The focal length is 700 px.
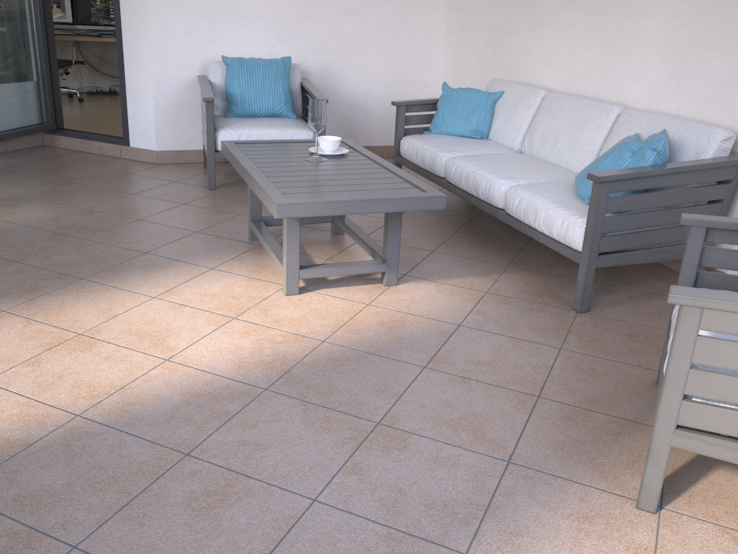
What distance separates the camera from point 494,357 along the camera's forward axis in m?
2.57

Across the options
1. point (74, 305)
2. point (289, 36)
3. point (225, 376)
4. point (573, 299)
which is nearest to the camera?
point (225, 376)

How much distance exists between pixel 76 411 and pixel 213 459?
498 millimetres

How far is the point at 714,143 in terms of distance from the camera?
299 centimetres

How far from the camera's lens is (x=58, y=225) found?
375 centimetres

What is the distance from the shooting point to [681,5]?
3.35 metres

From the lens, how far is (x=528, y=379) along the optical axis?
243 centimetres

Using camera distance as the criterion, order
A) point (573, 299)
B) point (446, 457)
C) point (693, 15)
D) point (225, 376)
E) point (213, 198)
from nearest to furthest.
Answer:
point (446, 457), point (225, 376), point (573, 299), point (693, 15), point (213, 198)

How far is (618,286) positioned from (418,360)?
128cm

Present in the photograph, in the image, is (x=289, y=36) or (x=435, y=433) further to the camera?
(x=289, y=36)

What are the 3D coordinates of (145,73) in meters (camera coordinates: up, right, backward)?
(1.45, -1.60, -4.98)

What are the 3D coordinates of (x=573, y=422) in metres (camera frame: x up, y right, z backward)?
(-0.45, 0.63, -2.19)

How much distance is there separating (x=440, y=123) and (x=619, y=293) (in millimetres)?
1833

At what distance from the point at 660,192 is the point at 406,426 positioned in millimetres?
1559

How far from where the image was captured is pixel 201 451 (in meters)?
1.95

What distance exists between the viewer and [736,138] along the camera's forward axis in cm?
313

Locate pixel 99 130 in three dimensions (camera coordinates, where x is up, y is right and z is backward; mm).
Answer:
(1433, -2648, -6847)

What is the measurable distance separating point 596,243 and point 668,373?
1274mm

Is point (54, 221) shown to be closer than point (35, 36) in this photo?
Yes

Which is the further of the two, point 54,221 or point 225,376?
point 54,221

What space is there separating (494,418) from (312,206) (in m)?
1.04

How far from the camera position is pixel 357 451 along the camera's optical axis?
6.53 feet

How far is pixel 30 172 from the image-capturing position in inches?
188
